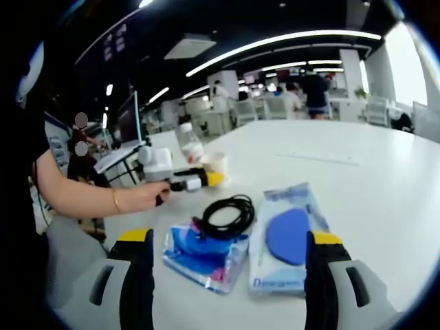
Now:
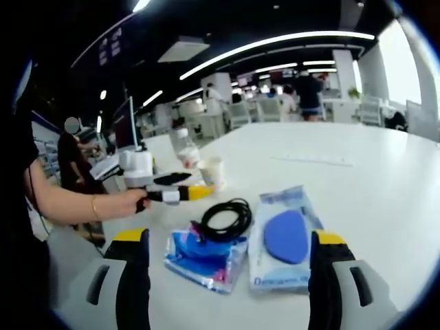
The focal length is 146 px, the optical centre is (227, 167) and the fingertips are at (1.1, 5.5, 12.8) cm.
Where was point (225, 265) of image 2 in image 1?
[224, 264]
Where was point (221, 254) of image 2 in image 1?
[220, 252]
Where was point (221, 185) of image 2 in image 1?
[224, 181]
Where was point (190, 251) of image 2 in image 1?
[189, 248]
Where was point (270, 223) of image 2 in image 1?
[274, 220]
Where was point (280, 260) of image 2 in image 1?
[282, 260]
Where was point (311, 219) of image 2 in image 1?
[317, 218]
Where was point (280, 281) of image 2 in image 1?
[281, 283]
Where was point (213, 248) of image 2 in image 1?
[213, 245]
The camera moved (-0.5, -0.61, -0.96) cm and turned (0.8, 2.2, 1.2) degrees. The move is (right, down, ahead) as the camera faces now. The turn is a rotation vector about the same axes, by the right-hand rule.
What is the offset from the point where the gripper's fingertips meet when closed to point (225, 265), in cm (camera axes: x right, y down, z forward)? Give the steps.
In image 1: (224, 264)
Lens distortion: too large to triangulate
Depth by eye ~ 18.1 cm
Right of the camera ~ -0.2 cm
Down from the camera ~ 14.5 cm
Offset = (right, down, depth) - fingertips = (-0.2, 14.5, 18.1) - (1.1, 5.5, 12.8) = (-1.3, 9.0, 5.3) cm
Is that point where the fingertips would close? no
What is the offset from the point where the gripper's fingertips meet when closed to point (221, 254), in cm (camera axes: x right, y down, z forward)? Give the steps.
In image 1: (220, 252)
Lens distortion: too large to triangulate
Depth by eye ~ 18.0 cm
Right of the camera ~ -0.9 cm
Down from the camera ~ 12.2 cm
Offset = (right, down, depth) - fingertips = (-0.9, 12.2, 18.0) - (1.1, 5.5, 12.8) = (-2.0, 6.7, 5.2) cm
Is that point where the fingertips would close? no
